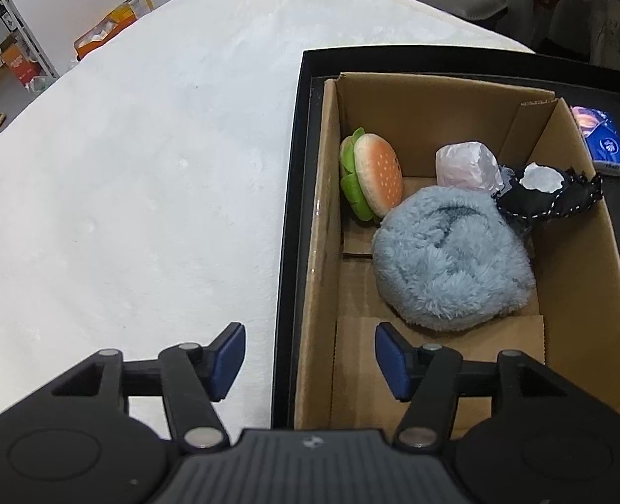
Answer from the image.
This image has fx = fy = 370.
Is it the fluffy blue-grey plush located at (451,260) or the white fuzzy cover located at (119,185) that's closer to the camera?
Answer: The fluffy blue-grey plush, I think.
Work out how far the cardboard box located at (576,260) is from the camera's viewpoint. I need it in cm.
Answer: About 16.3 centimeters.
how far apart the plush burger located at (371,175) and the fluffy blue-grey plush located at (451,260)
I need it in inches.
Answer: About 2.7 inches, straight-line.
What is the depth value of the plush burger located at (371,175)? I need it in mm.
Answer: I'd estimate 208 millimeters.
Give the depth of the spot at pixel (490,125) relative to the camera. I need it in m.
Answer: The spot at pixel (490,125) sits about 0.207 meters away.
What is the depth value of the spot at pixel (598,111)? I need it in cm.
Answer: The spot at pixel (598,111) sits about 25.5 centimeters away.
